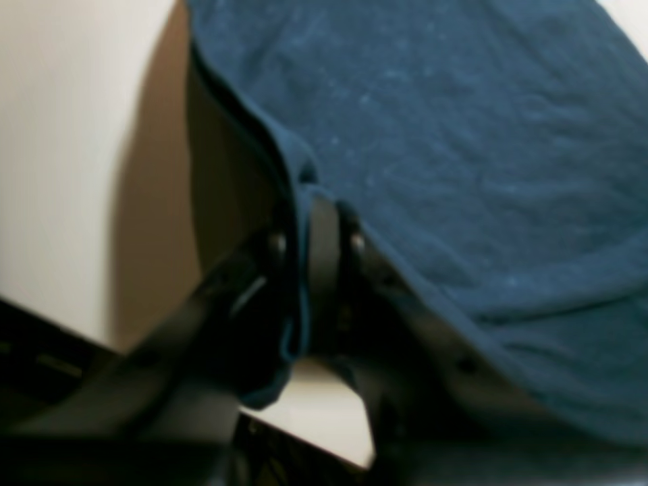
Prompt: Compute the norm of the vector from the point at (55,158) to the point at (126,221). Answer in centimetres. Digits only.
Response: 4.0

Prompt: Say which is nearer to the lens: the point at (126,221) or the point at (491,233).
Response: point at (126,221)

Prompt: depth of the point at (55,158)
Answer in centimetres. Digits only.
Response: 15.6

Prompt: Can you tell how much farther the camera is from the point at (334,416) than from the point at (110,42) (centimetres)? Digits only.
Response: 3.5

Prompt: How far away from the viewer does the point at (482,300) sit (centimetres)? Digits only.
Response: 22.7

Prompt: Does the point at (49,264) fall at a range of less than 29 centimeters from the camera? Reply YES or NO.
Response: YES

